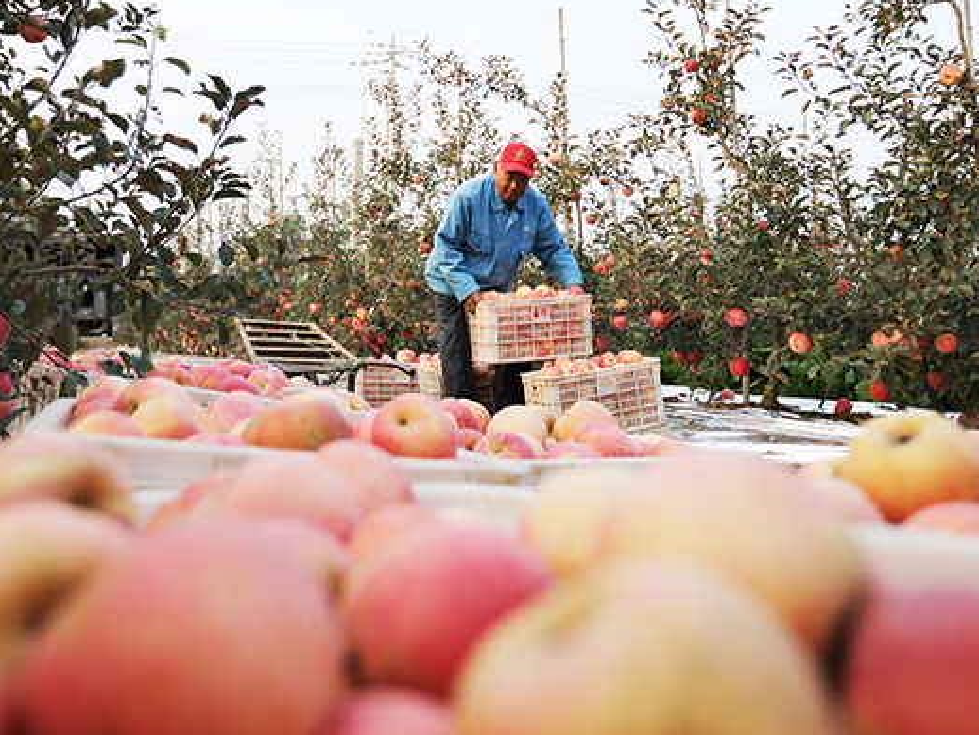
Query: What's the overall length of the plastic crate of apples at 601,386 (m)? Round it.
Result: 0.53 m
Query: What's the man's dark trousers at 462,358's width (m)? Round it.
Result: 0.35 m
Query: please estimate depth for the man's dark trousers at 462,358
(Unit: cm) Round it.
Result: 449 cm
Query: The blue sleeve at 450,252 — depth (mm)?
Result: 4449 mm
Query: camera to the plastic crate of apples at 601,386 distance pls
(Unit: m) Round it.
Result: 3.93 m
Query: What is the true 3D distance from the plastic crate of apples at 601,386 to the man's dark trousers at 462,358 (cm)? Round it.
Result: 77 cm
